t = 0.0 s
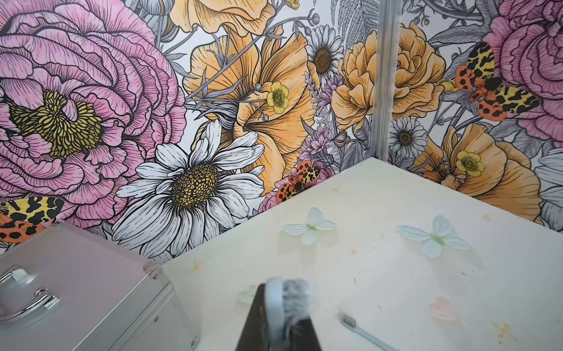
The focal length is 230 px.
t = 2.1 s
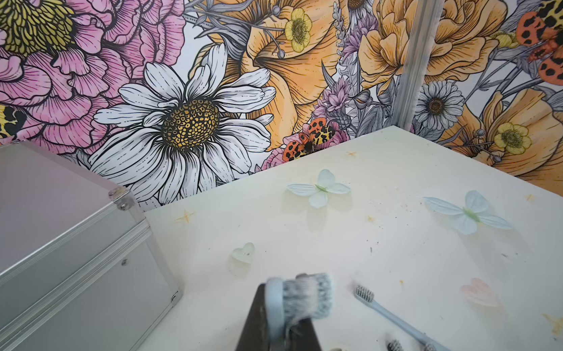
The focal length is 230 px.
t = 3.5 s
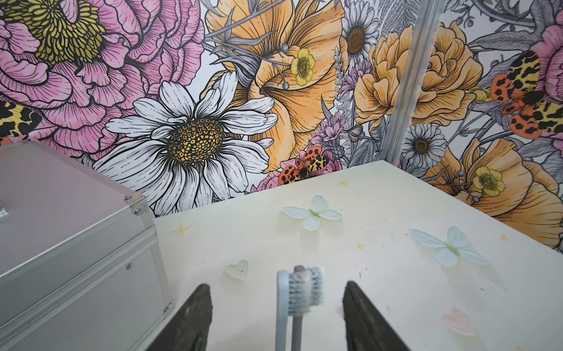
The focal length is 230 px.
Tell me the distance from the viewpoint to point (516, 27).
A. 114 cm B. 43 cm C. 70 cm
B.
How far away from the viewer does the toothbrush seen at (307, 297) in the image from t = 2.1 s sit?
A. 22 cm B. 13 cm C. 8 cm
C.
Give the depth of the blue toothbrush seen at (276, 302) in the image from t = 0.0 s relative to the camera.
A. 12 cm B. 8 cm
B.
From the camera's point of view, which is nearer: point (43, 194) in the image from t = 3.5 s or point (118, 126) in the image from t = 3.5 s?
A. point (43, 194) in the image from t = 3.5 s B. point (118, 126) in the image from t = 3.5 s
A.
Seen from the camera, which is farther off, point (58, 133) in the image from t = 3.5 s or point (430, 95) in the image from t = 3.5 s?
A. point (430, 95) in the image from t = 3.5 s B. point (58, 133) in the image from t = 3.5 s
A.
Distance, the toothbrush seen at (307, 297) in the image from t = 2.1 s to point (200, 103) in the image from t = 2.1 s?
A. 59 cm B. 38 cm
B.
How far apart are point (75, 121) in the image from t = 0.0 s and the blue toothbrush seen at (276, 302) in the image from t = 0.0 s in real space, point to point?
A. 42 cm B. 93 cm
A.
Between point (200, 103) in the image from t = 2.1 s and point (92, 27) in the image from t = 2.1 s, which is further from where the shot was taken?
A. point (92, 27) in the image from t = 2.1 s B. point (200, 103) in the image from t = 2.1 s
B.
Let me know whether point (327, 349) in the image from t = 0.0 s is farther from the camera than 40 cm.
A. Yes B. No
B.
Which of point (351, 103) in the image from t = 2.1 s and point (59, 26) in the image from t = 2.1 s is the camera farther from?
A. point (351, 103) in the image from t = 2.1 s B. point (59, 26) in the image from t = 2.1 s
A.
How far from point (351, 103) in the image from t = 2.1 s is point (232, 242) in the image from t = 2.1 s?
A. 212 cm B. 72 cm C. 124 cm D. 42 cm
D.
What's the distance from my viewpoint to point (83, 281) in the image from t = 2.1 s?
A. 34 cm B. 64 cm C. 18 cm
C.
